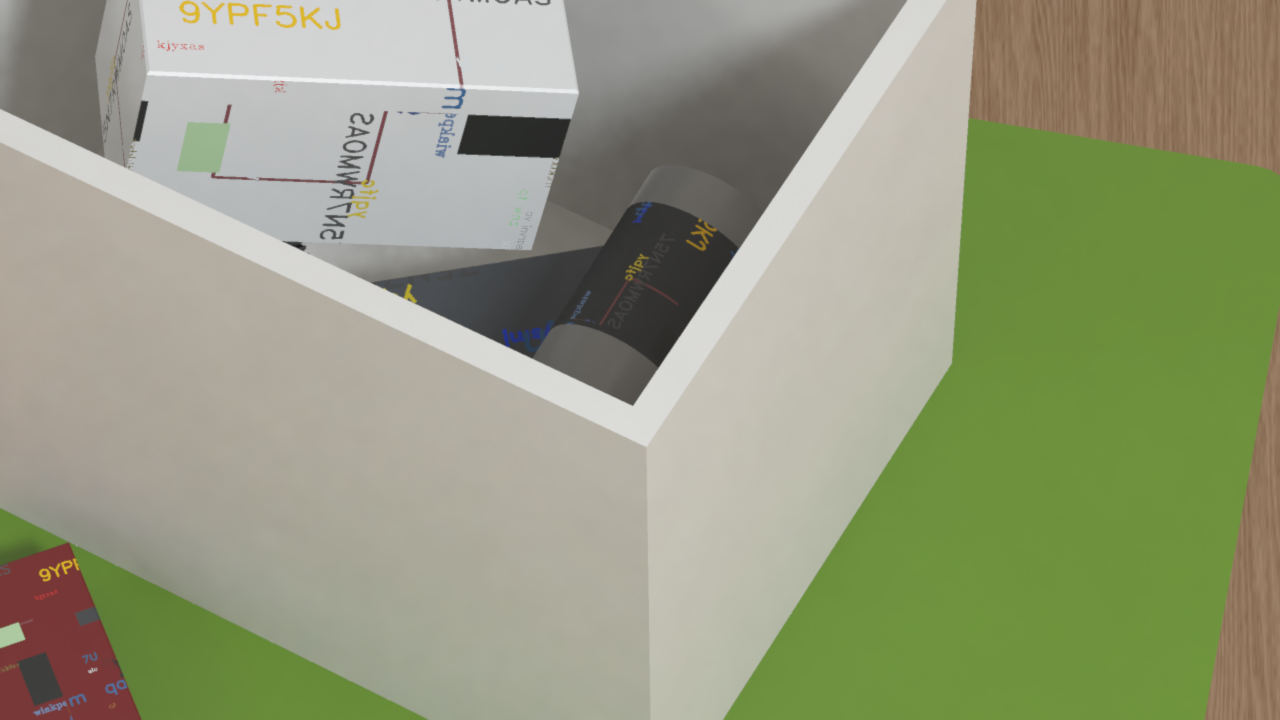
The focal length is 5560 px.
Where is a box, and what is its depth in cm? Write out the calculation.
Position in the image: (345, 113)
Edges: (102, 125), (569, 125)
Size in pixels = 569 - 102 = 467 px
Real size: about 14.5 cm
Depth = focal length * real size / size in pixels = 5560 * 14.5 / 467 = 172.6 cm
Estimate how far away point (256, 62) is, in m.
1.644
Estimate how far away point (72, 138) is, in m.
1.851
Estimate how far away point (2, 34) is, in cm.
176.6
